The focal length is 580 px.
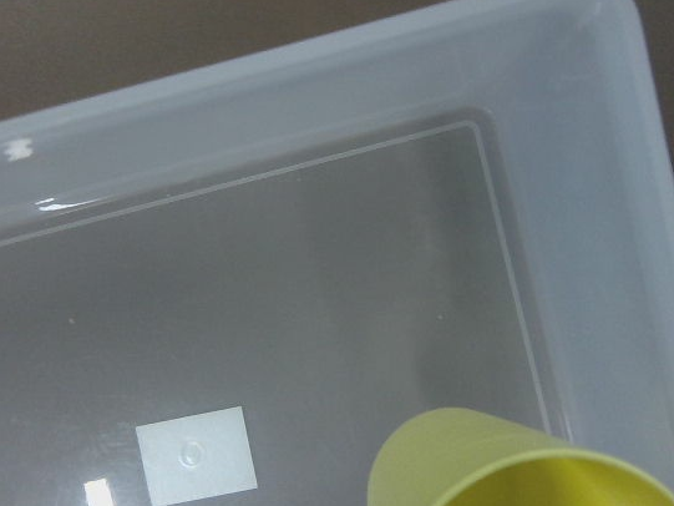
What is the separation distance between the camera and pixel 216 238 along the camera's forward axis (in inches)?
9.29

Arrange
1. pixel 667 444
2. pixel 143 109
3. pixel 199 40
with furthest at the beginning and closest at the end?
pixel 199 40, pixel 667 444, pixel 143 109

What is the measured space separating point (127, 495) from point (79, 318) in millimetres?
76

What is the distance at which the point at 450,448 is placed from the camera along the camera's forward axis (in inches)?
6.74

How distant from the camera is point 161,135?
16.8cm

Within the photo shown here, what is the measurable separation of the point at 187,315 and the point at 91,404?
55 mm

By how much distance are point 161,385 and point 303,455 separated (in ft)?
0.214

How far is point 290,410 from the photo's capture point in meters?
0.239

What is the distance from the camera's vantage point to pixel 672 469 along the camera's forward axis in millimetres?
160

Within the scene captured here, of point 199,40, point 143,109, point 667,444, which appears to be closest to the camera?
point 143,109

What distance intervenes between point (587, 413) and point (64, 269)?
0.711 feet

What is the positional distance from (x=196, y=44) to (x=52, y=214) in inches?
3.57

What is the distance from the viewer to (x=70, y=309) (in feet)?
0.783

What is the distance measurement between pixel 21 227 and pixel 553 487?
0.221m

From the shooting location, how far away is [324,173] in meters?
0.233

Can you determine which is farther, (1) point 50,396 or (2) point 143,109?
(1) point 50,396

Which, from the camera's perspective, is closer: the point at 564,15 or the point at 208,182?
the point at 564,15

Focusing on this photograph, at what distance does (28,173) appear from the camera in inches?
6.93

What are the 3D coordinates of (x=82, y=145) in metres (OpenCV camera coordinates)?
(-0.068, -0.029, 0.154)

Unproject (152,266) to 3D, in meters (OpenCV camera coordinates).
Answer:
(-0.075, 0.005, 0.237)

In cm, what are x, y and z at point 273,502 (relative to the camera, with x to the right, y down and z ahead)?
(-2.6, 10.3, 24.1)

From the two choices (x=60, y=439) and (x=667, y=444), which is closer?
(x=667, y=444)

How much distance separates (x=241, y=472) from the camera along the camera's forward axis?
9.46 inches
